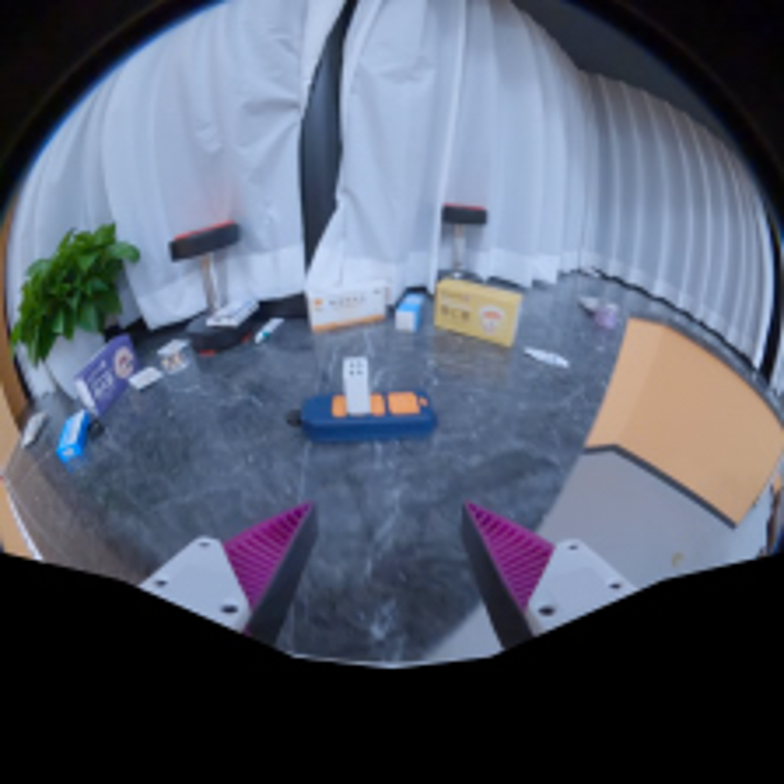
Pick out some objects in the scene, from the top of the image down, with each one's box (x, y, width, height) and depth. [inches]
1. yellow box: [434, 280, 88, 66], 23.6 in
2. white orange box: [308, 280, 80, 52], 26.0 in
3. blue white box: [396, 294, 31, 38], 25.0 in
4. white marker pen: [256, 318, 28, 25], 24.7 in
5. white plug adapter: [343, 357, 28, 59], 14.1 in
6. blue power strip: [301, 392, 137, 49], 14.8 in

